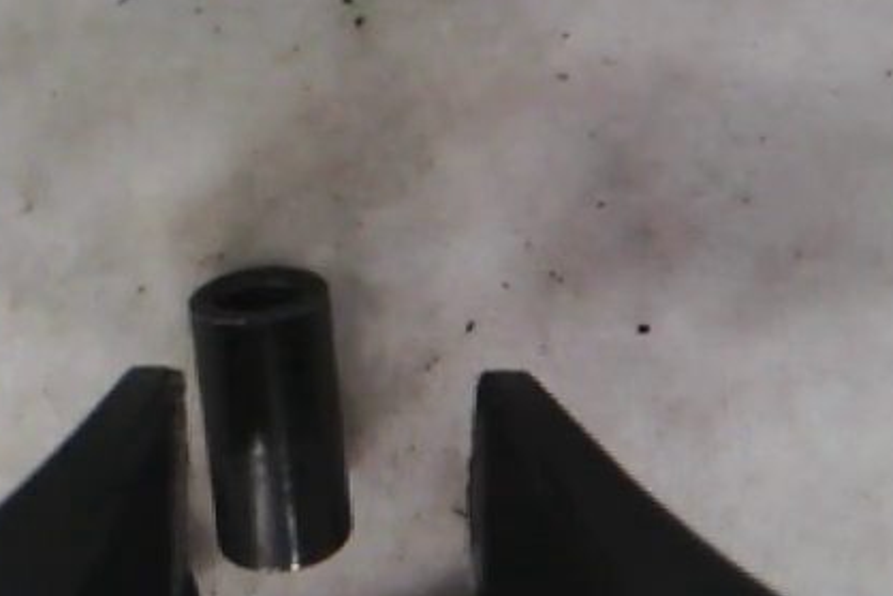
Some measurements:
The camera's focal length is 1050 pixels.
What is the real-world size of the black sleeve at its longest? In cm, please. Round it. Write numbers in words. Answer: four centimetres
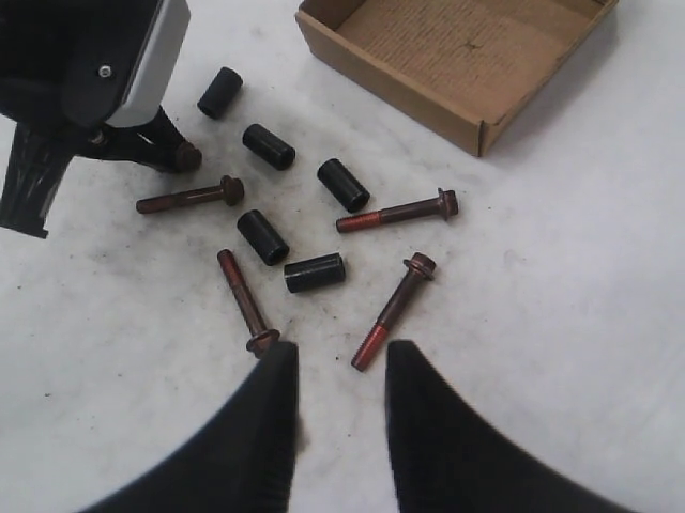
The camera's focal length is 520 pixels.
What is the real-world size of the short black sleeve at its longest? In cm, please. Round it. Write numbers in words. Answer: four centimetres
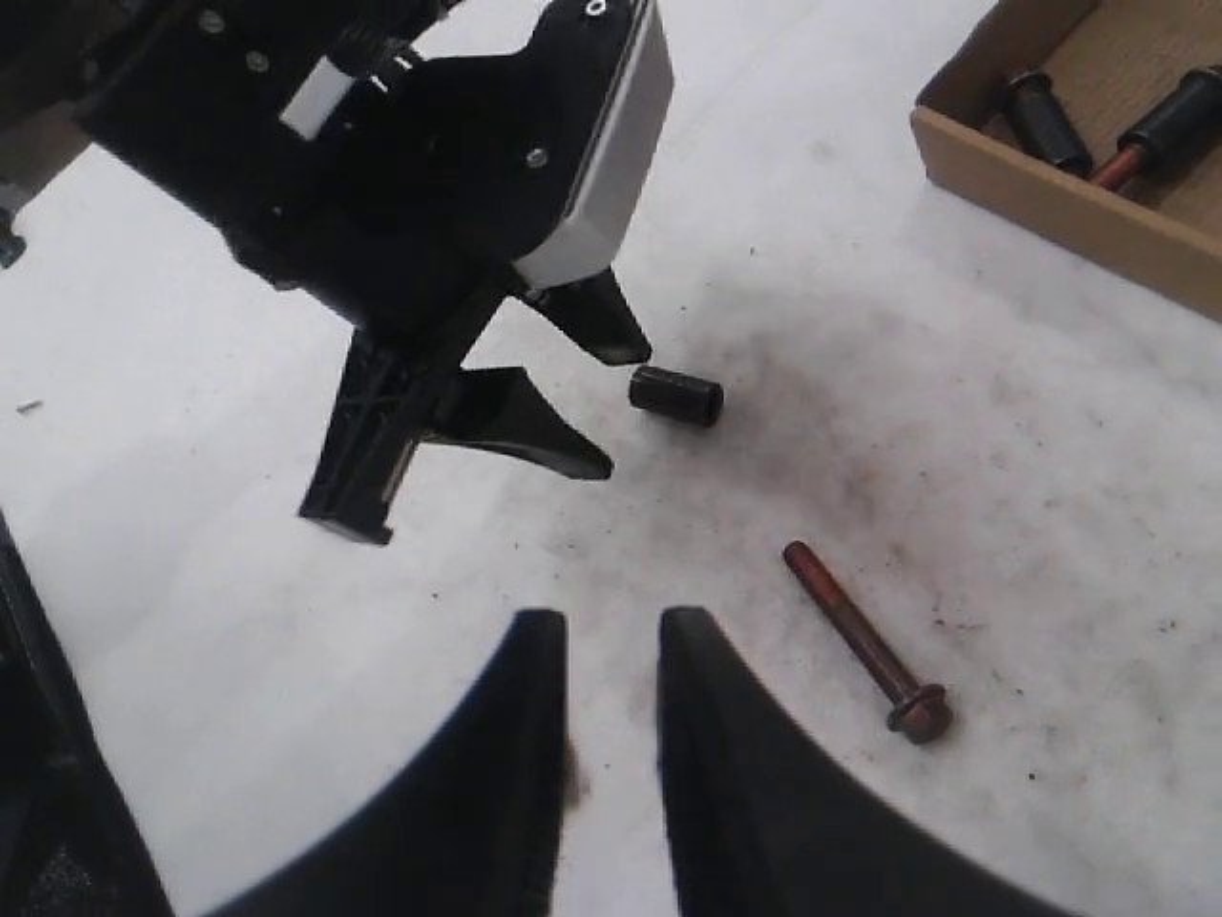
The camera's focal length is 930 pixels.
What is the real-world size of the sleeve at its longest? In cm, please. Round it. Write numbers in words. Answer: four centimetres
